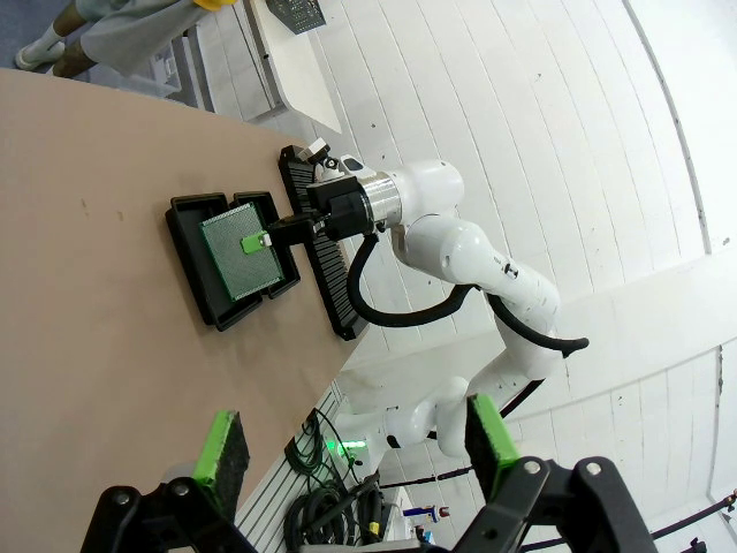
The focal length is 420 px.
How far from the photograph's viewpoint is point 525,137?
1.929m

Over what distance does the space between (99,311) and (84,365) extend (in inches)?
2.52

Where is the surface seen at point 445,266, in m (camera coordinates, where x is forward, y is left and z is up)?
(0.580, -0.109, 0.021)

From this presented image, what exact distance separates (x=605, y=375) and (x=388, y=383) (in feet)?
3.910

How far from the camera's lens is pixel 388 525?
1142mm

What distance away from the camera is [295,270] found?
806 mm

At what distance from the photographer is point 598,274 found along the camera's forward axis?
6.328 feet

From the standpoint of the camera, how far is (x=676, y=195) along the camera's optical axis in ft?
5.796

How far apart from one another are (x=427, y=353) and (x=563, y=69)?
167.9 cm

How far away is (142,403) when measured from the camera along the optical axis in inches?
15.69

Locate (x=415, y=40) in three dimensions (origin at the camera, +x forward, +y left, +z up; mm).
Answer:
(1970, -255, 1291)

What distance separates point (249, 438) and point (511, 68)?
2.097 metres

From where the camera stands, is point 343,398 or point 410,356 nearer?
point 343,398

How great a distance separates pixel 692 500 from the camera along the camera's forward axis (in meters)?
1.953

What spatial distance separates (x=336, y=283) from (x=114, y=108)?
0.666 metres

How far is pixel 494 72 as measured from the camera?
1.911 meters

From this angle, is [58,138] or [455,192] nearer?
[58,138]

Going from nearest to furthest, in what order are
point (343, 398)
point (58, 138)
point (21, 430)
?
point (21, 430) → point (58, 138) → point (343, 398)

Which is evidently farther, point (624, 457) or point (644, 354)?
point (624, 457)

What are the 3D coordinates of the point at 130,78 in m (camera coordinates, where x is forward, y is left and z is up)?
(1.579, 1.116, 0.956)

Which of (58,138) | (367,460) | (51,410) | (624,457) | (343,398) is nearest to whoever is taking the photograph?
(51,410)

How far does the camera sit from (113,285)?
0.406 metres

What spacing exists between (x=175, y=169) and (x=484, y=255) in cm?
47.4
